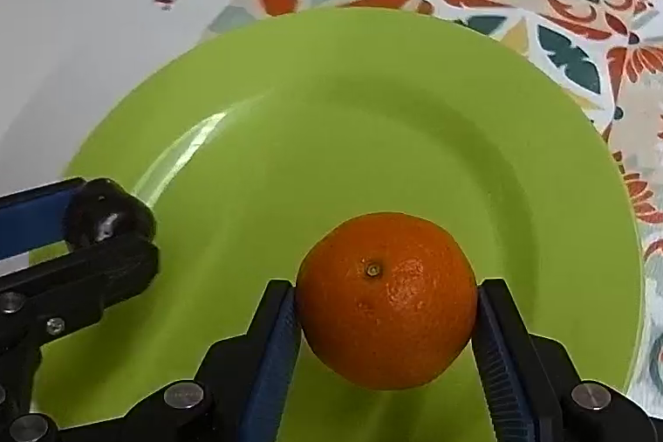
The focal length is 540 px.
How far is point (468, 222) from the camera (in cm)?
17.8
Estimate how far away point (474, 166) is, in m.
0.187
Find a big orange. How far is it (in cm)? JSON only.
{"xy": [385, 293], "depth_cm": 10.4}
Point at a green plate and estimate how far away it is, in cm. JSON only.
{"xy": [288, 127], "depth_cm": 21.1}
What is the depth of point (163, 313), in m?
0.175
